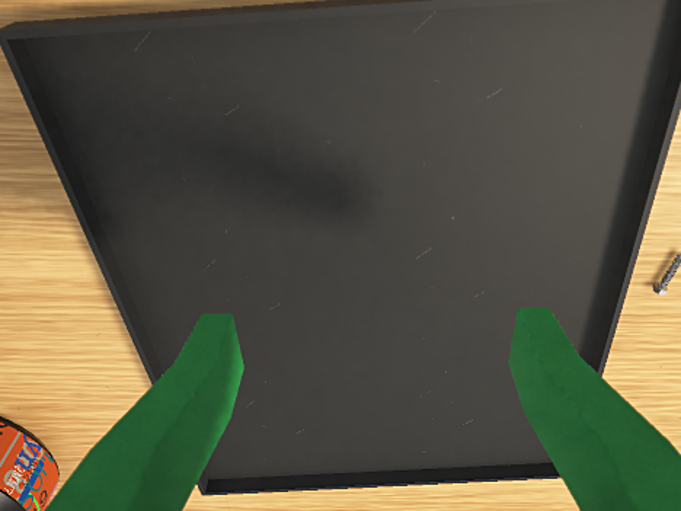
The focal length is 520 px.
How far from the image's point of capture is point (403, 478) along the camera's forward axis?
0.873ft

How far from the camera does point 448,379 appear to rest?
0.749 feet

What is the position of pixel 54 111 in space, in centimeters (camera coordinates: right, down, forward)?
(-8.6, -4.3, 16.2)

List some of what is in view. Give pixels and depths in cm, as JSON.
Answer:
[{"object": "bolt", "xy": [668, 275], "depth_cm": 19.1}, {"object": "tray", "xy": [370, 203], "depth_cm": 17.7}]

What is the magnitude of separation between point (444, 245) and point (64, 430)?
0.668 feet

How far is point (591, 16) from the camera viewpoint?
14.0cm

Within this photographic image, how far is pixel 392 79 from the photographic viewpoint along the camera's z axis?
15.2cm

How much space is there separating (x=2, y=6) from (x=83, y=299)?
4.16 inches

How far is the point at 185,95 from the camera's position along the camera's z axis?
0.516 feet

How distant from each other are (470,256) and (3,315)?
0.18m

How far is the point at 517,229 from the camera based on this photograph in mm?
182

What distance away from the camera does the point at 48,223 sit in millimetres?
189

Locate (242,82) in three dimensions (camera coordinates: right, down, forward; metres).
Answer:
(-0.028, -0.051, 0.154)

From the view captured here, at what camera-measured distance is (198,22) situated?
138mm
